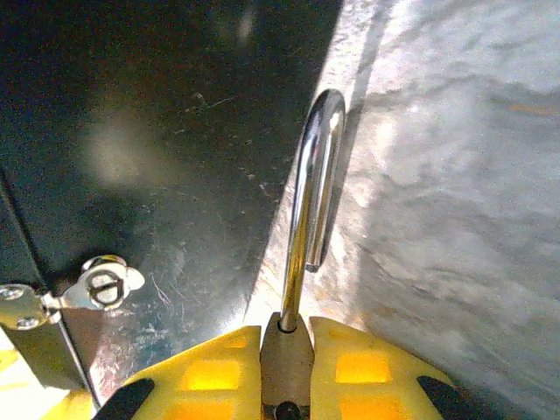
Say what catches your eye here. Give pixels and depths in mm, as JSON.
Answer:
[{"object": "padlock", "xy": [286, 362], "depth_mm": 77}]

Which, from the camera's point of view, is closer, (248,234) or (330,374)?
(330,374)

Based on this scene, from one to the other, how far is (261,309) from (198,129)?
0.084 meters

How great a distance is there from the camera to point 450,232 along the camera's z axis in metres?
0.060

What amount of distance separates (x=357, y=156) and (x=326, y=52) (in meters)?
0.027

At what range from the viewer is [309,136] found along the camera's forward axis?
0.071 metres

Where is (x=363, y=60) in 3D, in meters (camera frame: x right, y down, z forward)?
(0.018, -0.032, 0.072)

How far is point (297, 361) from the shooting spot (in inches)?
3.08

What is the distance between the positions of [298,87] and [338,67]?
0.040 ft

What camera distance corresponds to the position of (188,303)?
0.439 feet

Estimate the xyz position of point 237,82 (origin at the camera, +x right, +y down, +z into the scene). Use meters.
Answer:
(-0.011, -0.032, 0.085)

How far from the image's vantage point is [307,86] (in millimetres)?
88

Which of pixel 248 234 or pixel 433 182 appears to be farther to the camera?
pixel 248 234

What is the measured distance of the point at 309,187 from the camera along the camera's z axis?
0.076 metres

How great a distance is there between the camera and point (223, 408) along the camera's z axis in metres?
0.056

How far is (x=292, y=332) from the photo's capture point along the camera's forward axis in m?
0.086

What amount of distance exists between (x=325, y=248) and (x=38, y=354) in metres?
0.110

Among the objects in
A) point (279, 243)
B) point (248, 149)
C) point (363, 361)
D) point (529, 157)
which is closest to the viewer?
point (529, 157)
